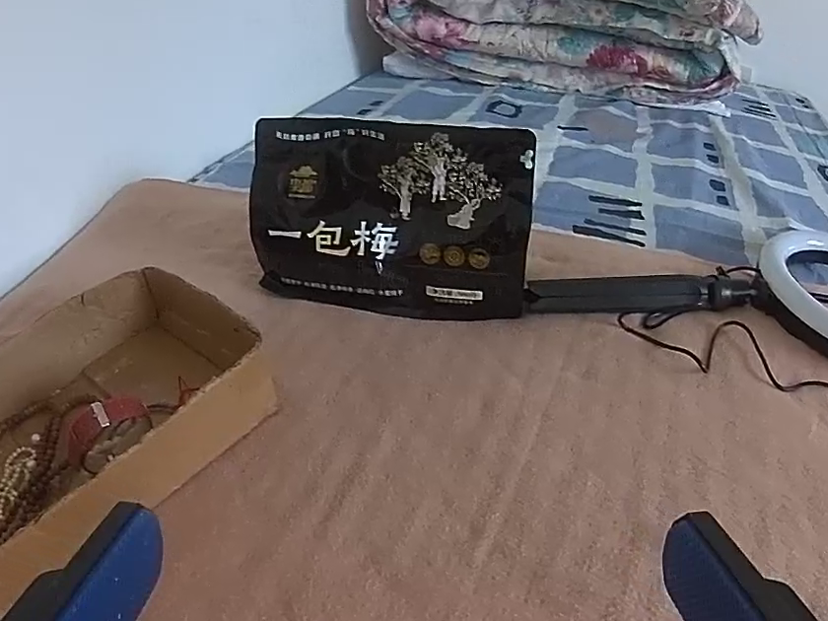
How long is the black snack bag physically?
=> Roughly 23 centimeters.
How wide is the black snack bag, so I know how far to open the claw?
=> It's about 16 centimeters across.
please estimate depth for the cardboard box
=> 48 centimeters from the camera.
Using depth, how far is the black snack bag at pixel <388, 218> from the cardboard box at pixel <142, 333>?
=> Best guess: 23 centimeters.
